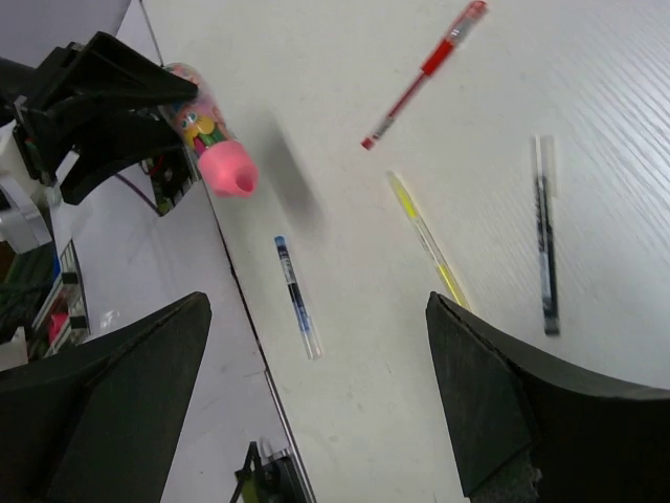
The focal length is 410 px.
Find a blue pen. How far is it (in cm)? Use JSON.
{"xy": [306, 327], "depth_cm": 43.9}
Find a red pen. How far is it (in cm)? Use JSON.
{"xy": [438, 55], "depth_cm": 34.4}
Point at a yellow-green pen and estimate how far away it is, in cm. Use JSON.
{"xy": [401, 193], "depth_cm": 36.9}
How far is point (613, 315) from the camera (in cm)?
26.4
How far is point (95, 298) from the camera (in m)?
0.837
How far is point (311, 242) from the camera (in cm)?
44.1
